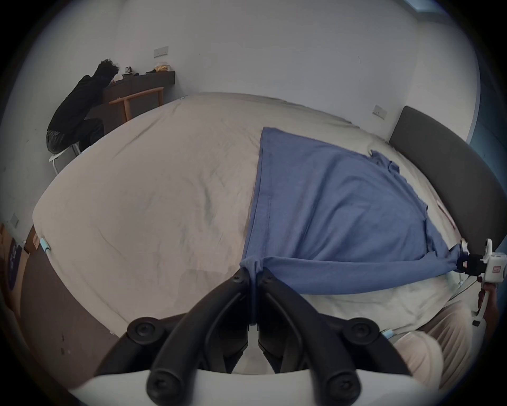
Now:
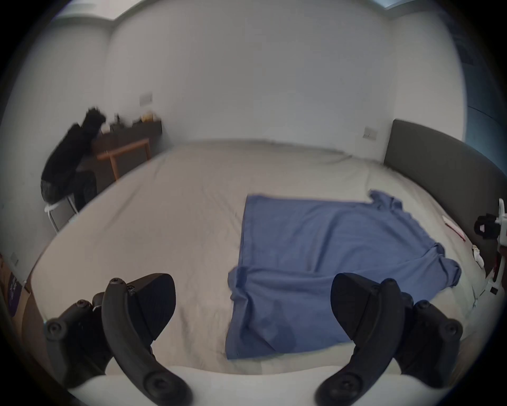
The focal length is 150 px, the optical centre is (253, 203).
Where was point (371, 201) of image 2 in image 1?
[370, 156]
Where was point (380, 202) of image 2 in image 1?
[379, 160]
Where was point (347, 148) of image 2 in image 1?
[355, 119]
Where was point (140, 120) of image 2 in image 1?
[154, 70]
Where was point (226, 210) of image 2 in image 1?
[245, 134]
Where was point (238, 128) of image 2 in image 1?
[252, 84]
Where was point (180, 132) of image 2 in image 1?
[193, 84]
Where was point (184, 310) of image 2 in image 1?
[208, 191]
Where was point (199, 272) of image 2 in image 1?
[223, 167]
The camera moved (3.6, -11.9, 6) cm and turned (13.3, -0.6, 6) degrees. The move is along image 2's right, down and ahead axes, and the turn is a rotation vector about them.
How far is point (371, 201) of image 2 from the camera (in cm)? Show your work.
Match in image 1: (370, 156)
Lens distortion: too large to triangulate
Depth by eye ≈ 47.4 cm
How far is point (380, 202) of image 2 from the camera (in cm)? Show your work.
Match in image 1: (379, 160)
Lens distortion: too large to triangulate
Depth by eye ≈ 43.8 cm
